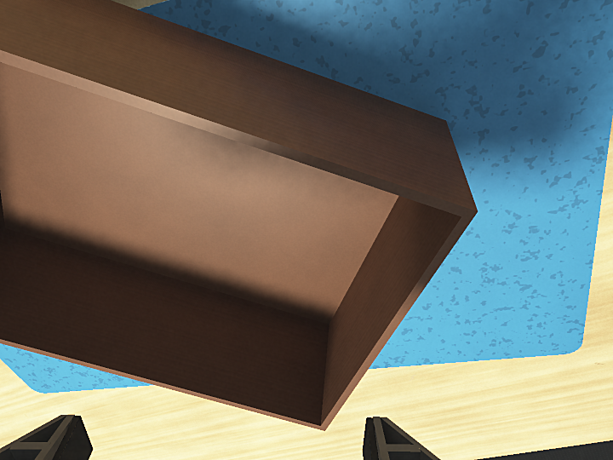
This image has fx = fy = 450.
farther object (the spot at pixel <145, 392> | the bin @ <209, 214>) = The spot at pixel <145, 392>.
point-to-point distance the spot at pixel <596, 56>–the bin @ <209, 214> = 170mm.
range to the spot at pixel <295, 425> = 335mm.
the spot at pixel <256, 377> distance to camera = 216mm.
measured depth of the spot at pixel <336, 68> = 172mm.
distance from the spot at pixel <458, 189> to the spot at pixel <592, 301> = 149mm.
